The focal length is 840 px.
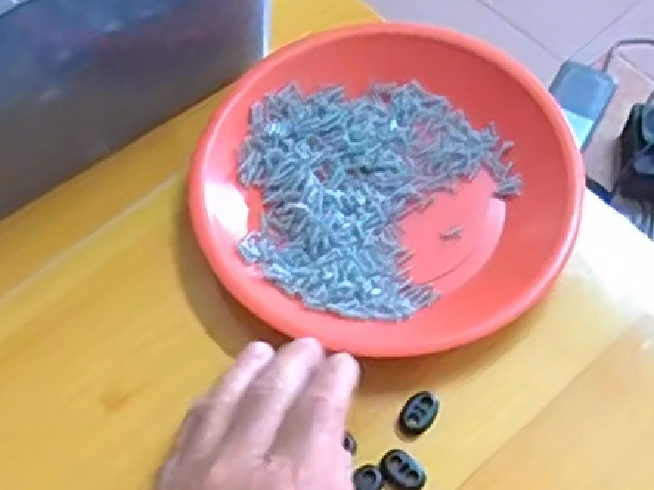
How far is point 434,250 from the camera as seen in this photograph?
42.9 cm

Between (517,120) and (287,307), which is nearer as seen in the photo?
(287,307)

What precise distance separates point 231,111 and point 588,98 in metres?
0.407

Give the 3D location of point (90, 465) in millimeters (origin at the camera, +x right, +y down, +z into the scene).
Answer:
(-109, 102, 395)

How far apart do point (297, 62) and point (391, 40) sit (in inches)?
2.11

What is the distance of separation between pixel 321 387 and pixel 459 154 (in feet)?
0.568

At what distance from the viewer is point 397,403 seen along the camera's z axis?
39.4cm

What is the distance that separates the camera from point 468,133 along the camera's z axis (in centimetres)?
45.9

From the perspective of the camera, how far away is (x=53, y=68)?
41.7 cm

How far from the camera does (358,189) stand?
442 millimetres

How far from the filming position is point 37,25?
0.396 meters

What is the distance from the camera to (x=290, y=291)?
40.9 cm

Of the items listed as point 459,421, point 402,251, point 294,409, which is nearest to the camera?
point 294,409

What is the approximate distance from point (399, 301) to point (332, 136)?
0.341 feet

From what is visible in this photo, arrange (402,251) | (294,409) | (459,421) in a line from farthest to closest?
(402,251) → (459,421) → (294,409)

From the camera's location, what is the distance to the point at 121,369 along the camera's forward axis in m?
0.416

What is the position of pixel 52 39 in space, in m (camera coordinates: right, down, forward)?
(-0.128, -0.096, 0.405)

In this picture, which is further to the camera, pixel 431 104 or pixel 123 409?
pixel 431 104

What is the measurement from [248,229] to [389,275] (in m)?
0.076

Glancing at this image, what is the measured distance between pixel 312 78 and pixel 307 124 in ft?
0.095

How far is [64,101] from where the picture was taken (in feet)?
1.423

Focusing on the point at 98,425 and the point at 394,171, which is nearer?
the point at 98,425

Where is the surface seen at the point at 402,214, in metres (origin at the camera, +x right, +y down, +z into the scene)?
(0.039, -0.016, 0.437)
